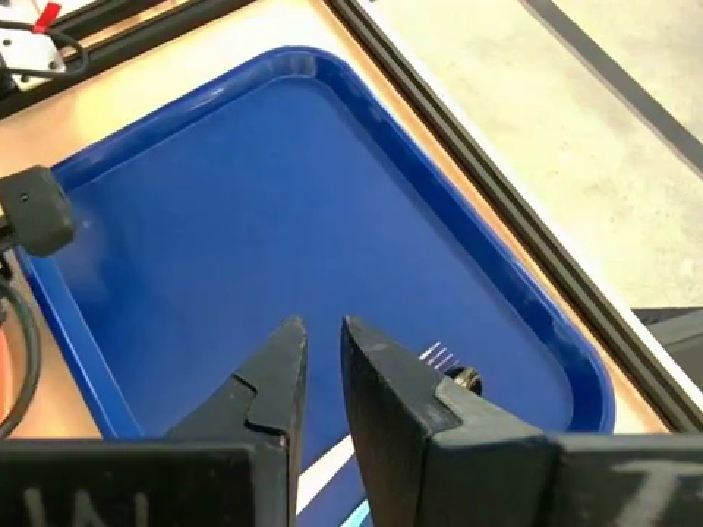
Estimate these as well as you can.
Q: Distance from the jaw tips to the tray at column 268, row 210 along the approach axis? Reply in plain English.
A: The tray at column 268, row 210 is 0.355 m ahead.
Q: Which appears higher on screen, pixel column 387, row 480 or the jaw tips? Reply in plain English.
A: The jaw tips are higher in the picture.
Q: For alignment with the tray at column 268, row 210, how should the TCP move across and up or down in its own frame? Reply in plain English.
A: Shift 0.032 m to the left and 0.058 m down.
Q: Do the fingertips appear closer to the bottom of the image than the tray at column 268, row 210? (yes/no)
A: Yes.
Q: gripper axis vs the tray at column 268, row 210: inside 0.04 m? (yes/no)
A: No
